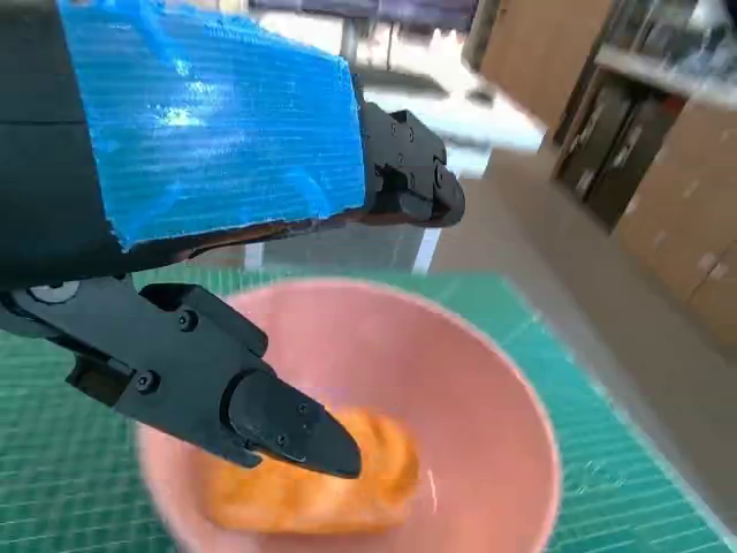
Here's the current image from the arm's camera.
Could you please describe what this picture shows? A black robotic gripper with blue tape on it is held over a pink bowl containing an orange-brown, bread-like item, on a green gridded mat in a room with cabinets.
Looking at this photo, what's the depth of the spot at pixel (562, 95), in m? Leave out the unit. 2.87
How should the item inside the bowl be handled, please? Grip it gently to avoid squashing it.
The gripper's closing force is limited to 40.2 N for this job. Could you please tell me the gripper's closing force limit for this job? The closing force limit is 40.2 N.
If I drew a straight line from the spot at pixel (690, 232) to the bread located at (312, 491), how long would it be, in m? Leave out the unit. 2.16
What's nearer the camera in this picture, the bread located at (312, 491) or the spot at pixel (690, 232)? bread located at (312, 491)
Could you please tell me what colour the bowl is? The bowl is pink.
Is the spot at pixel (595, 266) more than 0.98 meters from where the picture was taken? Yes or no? Yes
